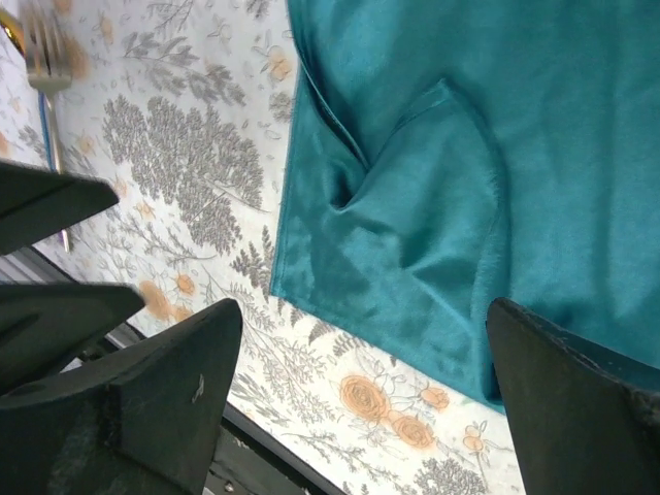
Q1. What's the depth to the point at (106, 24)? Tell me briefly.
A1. Measured from the camera, the point at (106, 24) is 31.0 centimetres away.

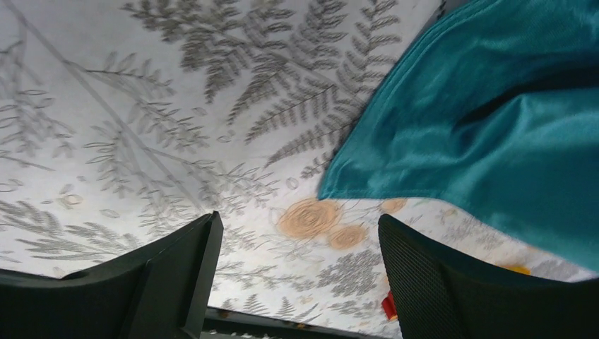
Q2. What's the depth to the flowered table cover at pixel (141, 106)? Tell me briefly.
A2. Measured from the camera, the flowered table cover at pixel (141, 106) is 11.3 centimetres away.

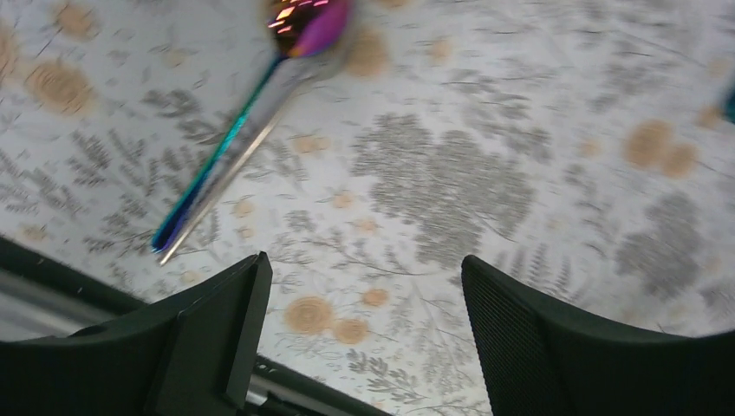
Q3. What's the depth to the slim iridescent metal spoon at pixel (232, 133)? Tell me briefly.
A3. Measured from the camera, the slim iridescent metal spoon at pixel (232, 133) is 23.4 centimetres away.

